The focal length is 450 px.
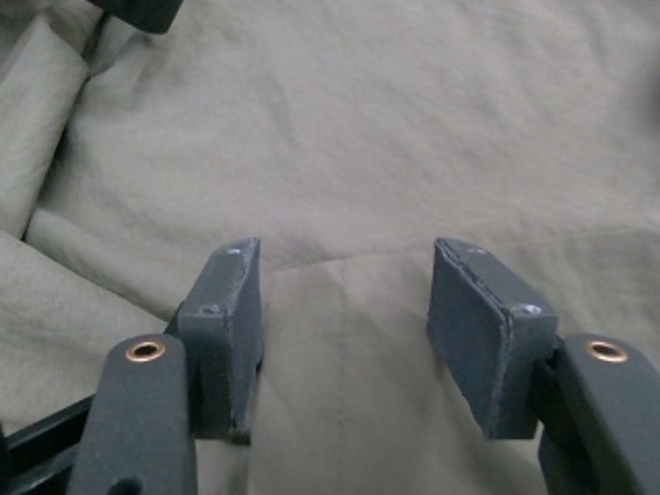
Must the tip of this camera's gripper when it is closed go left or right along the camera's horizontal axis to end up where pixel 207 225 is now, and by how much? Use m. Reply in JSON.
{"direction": "left", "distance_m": 0.047}

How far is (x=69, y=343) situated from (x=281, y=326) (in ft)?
0.23

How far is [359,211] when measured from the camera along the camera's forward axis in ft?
0.50

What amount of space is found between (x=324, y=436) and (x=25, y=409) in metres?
0.09

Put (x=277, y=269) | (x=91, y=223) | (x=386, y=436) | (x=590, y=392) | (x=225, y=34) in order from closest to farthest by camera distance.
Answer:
(x=590, y=392) < (x=386, y=436) < (x=277, y=269) < (x=91, y=223) < (x=225, y=34)

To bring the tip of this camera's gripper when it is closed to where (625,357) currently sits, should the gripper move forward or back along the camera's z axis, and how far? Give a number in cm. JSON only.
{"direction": "back", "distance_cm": 4.5}

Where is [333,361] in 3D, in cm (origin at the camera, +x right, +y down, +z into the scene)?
(0.1, 2.7, 10.6)

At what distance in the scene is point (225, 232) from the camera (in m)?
0.15

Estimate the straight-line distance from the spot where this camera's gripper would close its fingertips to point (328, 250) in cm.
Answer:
3.3

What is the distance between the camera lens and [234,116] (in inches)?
7.08

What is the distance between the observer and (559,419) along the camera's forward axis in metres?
0.07

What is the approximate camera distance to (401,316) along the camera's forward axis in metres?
0.11

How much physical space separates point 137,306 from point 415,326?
0.08 m

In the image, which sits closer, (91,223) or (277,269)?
(277,269)

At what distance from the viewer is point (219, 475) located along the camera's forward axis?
9.6 centimetres

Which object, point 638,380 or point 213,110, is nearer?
point 638,380

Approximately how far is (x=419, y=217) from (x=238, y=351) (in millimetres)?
90

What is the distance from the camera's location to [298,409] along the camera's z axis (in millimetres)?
101

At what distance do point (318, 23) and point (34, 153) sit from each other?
0.13m

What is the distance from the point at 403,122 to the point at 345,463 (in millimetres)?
121

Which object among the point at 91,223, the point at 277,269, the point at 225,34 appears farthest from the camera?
the point at 225,34

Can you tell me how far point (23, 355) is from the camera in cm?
13.5

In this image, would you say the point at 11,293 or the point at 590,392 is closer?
the point at 590,392

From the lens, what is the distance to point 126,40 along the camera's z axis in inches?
7.56

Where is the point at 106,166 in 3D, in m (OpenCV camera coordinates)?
(-0.087, -0.032, 0.170)

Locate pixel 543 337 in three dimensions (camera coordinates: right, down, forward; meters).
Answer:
(0.033, 0.014, 0.072)

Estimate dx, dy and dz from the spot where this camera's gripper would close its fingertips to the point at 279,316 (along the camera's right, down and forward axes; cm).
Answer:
(-1.7, 1.0, 0.5)
